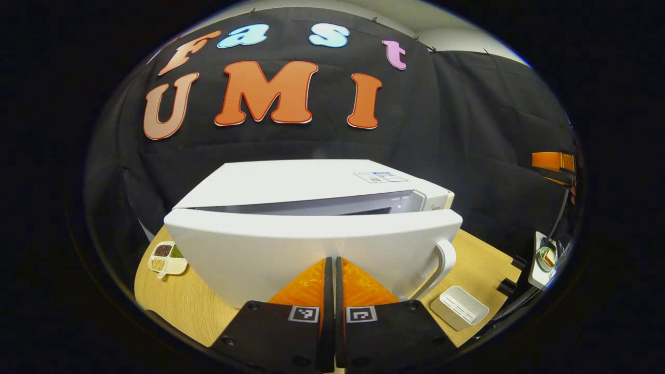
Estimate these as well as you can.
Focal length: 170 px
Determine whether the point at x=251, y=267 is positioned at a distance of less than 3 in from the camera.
No

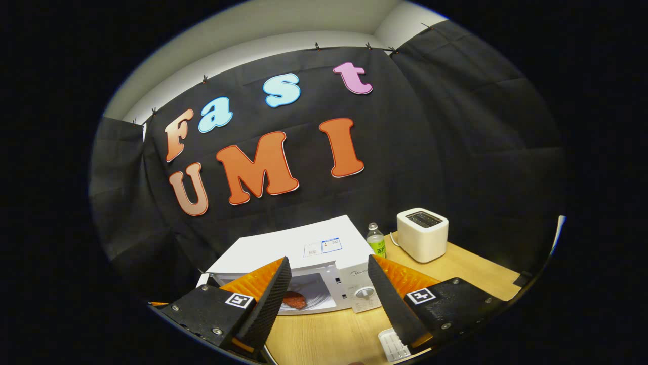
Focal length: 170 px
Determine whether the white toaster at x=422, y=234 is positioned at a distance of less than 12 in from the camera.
No

